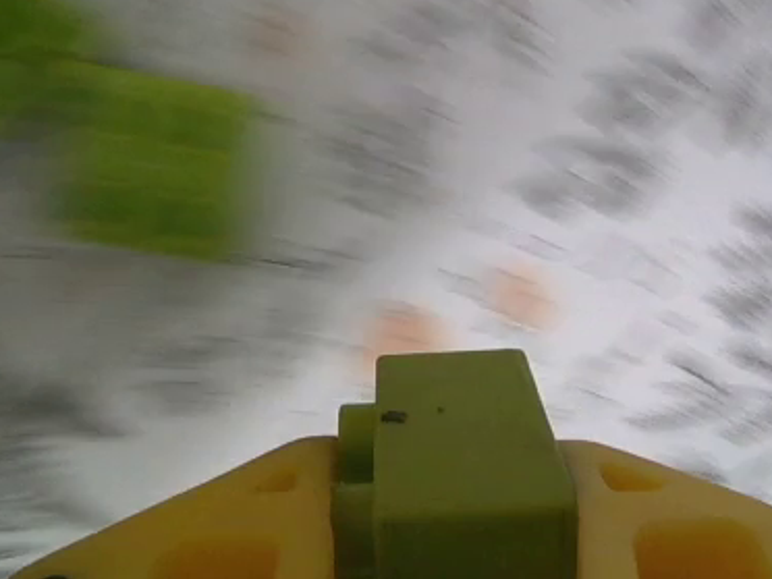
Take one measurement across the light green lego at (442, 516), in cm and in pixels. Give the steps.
Actual size ≈ 2.2 cm
Endpoints: (333, 516), (575, 516)
Size in the image = 575 − 333 = 242 px
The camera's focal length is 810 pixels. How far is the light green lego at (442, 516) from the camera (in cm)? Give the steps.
Distance from the camera = focal length × actual size ÷ size in the image = 810 × 2.2 ÷ 242 = 7.4 cm
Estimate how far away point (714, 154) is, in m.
0.176
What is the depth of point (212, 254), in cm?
14.8
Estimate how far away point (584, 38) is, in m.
0.172
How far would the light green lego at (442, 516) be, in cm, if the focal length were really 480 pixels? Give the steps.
Distance from the camera = focal length × actual size ÷ size in the image = 480 × 2.2 ÷ 242 = 4.4 cm
